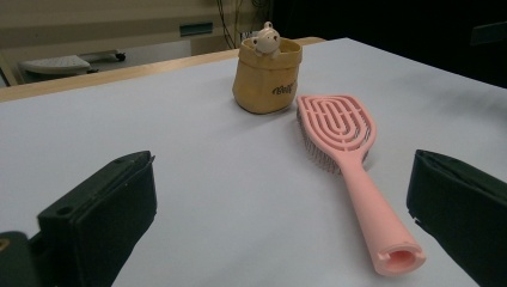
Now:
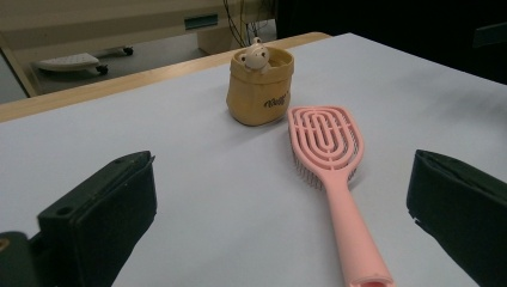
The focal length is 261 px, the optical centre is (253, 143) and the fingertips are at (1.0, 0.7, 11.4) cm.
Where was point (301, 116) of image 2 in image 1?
[311, 102]
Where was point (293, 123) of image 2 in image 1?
[304, 108]
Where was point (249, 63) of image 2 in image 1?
[260, 47]
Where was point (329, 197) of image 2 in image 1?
[345, 176]
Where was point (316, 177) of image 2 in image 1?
[329, 159]
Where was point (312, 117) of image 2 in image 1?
[321, 104]
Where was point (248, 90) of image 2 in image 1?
[257, 75]
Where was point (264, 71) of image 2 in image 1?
[275, 55]
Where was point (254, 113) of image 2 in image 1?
[262, 100]
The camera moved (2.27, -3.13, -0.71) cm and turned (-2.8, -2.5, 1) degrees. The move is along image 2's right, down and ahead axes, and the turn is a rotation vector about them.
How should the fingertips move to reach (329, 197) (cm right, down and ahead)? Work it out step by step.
Same point in image 1: (345, 176)
Lens distortion: small
With the camera's turn undone = (345, 176) rotated by (2.8, 2.5, -1) degrees = (358, 162)
Parallax in y = 162 - 197 = -35 px
Pixels from centre = 162 - 143 = 19 px
Depth = (focal length · move down - pixels from centre · move ahead) / parallax = (261 · (-3.13) - 19 · (-0.71)) / (-35) = (-816.93 - (-13.49)) / (-35) = -803.44 / (-35) = 23.0 cm
Right of the camera = (x - centre x) · depth / focal length = (329 - 253) · 23.0 / 261 = 6.7 cm
Down from the camera = (y - centre y) · depth / focal length = (197 - 143) · 23.0 / 261 = 4.8 cm
Offset = (right, down, depth) - fingertips = (6.7, 4.8, 23.0) - (1.0, 0.7, 11.4) = (5.7, 4.1, 11.6) cm
Between the fingers? no
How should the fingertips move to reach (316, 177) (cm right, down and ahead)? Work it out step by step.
Same point in image 1: (329, 159)
Lens distortion: small
With the camera's turn undone = (329, 159) rotated by (2.8, 2.5, -1) degrees = (342, 145)
Parallax in y = 145 - 177 = -32 px
Pixels from centre = 145 - 143 = 2 px
Depth = (focal length · move down - pixels from centre · move ahead) / parallax = (261 · (-3.13) - 2 · (-0.71)) / (-32) = (-816.93 - (-1.42)) / (-32) = -815.51 / (-32) = 25.5 cm
Right of the camera = (x - centre x) · depth / focal length = (316 - 253) · 25.5 / 261 = 6.2 cm
Down from the camera = (y - centre y) · depth / focal length = (177 - 143) · 25.5 / 261 = 3.3 cm
Offset = (right, down, depth) - fingertips = (6.2, 3.3, 25.5) - (1.0, 0.7, 11.4) = (5.2, 2.6, 14.1) cm
Between the fingers? no
